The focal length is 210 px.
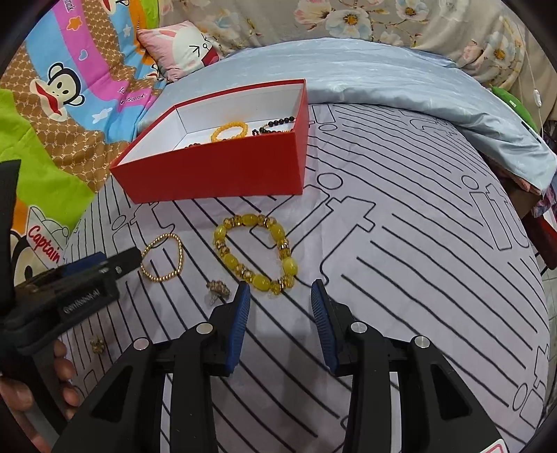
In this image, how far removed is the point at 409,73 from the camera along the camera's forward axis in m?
0.376

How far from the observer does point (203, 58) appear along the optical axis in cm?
69.4

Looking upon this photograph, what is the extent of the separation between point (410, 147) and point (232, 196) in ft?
0.734

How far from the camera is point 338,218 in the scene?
17.7 cm

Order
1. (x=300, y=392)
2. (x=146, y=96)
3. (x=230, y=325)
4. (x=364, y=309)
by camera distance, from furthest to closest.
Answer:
(x=146, y=96) > (x=364, y=309) > (x=300, y=392) > (x=230, y=325)

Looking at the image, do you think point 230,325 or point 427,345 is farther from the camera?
point 230,325

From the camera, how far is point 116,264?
0.413 feet

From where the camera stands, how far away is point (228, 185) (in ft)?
0.650

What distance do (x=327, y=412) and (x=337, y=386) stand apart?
0.061ft

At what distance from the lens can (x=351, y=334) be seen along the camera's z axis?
0.243ft

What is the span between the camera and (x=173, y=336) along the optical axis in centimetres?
13.8

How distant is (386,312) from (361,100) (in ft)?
1.103

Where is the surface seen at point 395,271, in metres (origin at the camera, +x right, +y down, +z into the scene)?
(0.085, 0.027, 0.141)

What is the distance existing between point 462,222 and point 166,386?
0.934 ft

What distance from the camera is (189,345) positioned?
2.62 inches

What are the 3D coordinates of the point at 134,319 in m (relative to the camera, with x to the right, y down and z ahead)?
(-0.129, 0.075, 0.149)
